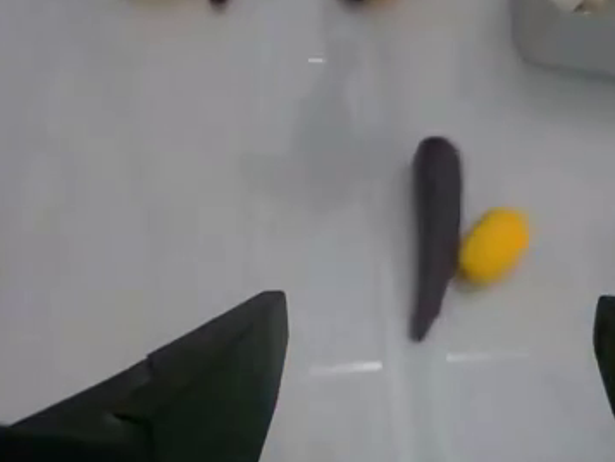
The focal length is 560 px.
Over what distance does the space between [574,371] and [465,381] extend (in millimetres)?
90

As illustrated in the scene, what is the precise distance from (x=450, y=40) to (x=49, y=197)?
373 mm

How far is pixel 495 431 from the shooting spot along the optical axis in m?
0.394

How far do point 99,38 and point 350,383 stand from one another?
0.352m

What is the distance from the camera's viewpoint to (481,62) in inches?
20.38

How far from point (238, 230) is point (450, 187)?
0.167 meters

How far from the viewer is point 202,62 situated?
494mm

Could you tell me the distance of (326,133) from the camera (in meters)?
0.476

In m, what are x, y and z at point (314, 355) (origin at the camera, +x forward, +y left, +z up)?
(0.407, -0.006, -0.090)

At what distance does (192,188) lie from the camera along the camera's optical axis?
450mm

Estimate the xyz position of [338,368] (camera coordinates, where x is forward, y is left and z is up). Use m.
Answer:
(0.405, -0.024, -0.099)

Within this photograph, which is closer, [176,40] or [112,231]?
[112,231]

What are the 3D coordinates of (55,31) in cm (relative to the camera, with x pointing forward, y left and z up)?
(49.4, 20.6, 16.6)

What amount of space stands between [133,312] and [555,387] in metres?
0.316

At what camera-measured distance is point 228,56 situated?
0.499 m

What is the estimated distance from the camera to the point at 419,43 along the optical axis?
1.706 ft

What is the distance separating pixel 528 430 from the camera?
39.6 cm

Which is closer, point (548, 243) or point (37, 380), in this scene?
point (37, 380)

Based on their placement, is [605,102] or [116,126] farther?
[605,102]

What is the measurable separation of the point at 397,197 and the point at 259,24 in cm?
20.5

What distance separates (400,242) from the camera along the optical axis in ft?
1.457

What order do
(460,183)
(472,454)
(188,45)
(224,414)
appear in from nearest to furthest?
(224,414) → (472,454) → (460,183) → (188,45)

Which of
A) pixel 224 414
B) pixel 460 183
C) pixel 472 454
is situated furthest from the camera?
pixel 460 183
